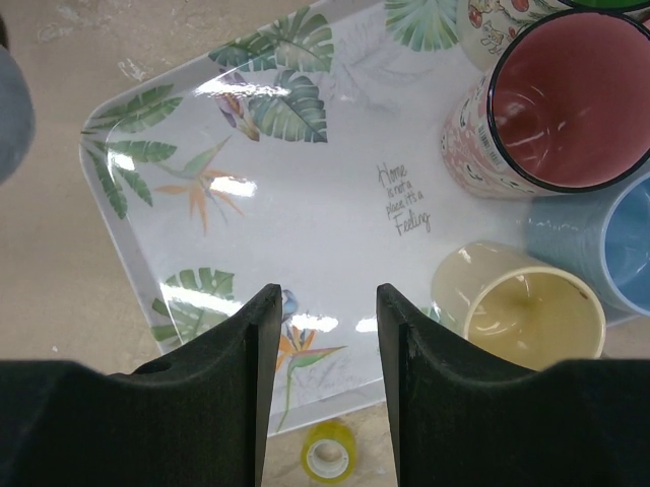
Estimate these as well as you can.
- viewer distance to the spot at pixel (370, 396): 0.33 m
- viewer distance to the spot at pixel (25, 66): 0.34 m
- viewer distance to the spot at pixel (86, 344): 0.36 m
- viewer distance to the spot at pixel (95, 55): 0.33 m
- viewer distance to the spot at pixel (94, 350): 0.36 m
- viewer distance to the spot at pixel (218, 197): 0.33 m
